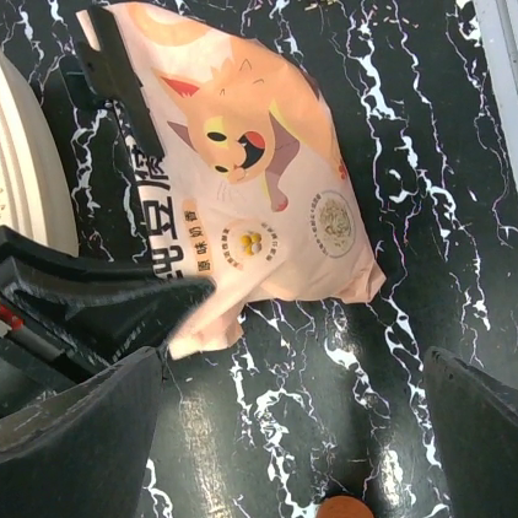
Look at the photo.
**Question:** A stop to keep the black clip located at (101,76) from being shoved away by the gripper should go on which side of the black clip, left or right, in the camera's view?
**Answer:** left

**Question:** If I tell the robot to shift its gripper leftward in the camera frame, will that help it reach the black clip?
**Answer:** yes

